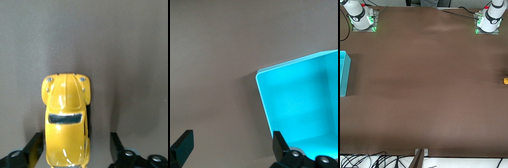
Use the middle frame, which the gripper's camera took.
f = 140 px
Robot, how far are your fingertips from the turquoise bin near (299, 104)?
=> 36.7 cm.
